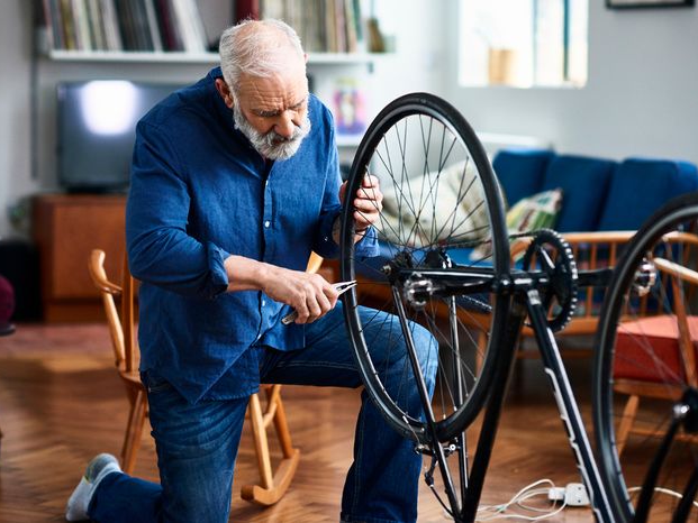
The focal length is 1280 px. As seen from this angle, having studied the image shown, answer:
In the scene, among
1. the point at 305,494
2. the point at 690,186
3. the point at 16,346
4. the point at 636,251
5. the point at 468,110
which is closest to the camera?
the point at 636,251

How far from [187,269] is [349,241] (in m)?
0.35

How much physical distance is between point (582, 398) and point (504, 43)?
108 inches

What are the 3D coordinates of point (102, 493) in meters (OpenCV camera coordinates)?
(-0.57, 0.54, 2.95)

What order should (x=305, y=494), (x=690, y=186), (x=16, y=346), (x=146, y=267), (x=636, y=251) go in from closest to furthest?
(x=636, y=251) → (x=146, y=267) → (x=305, y=494) → (x=690, y=186) → (x=16, y=346)

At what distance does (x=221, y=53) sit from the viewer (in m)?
2.39

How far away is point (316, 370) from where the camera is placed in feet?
8.60

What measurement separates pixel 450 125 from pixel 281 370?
817 mm

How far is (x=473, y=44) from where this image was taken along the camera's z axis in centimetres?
703

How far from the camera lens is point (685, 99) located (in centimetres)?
521

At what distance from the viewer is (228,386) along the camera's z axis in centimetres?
254

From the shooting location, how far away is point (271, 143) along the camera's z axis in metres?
2.42

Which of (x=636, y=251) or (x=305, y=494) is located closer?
(x=636, y=251)

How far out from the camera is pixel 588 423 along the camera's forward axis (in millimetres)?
4248

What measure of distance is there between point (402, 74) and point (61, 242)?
2.22 meters

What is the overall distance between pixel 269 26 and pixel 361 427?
0.83 metres

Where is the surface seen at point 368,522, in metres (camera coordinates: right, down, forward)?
(0.04, 0.53, 2.59)

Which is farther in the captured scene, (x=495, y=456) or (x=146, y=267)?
(x=495, y=456)

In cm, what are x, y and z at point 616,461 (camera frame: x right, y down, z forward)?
(38, 29, 184)

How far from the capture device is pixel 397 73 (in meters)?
7.32

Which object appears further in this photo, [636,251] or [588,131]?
[588,131]

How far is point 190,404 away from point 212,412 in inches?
2.1

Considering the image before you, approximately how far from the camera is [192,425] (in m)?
2.54
